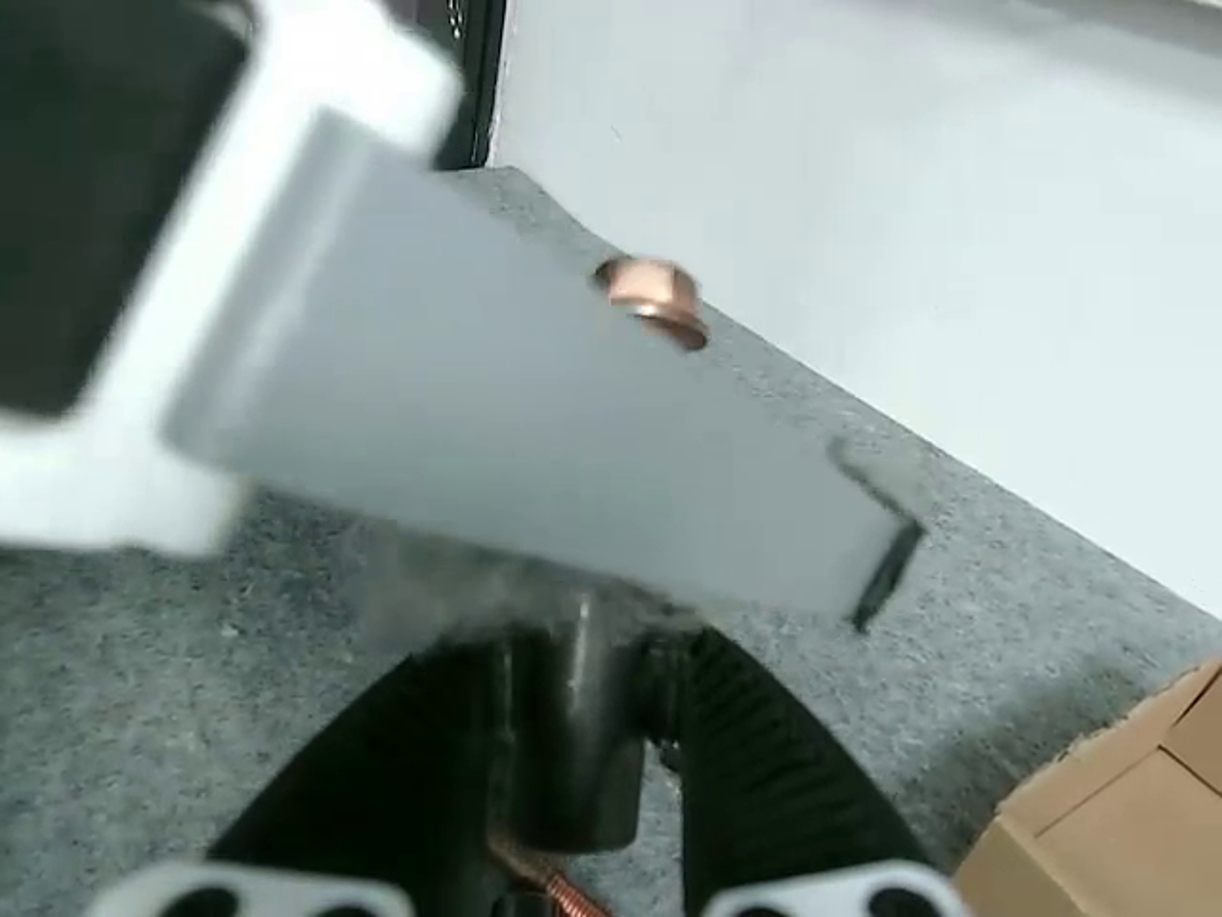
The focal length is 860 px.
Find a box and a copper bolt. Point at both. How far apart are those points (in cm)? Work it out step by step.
Box: pixel (1114, 831), depth ~ 29.9 cm
Copper bolt: pixel (652, 287), depth ~ 11.7 cm
Offset across the image ~ 22.4 cm
Depth offset = 29.9 - 11.7 = 18.2 cm
Distance = sqrt(offset across the image**2 + depth offset**2) = sqrt(22.4**2 + 18.2**2) = 28.9 cm
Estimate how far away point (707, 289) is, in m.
0.611
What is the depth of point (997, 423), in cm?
48.0
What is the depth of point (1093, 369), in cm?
43.7
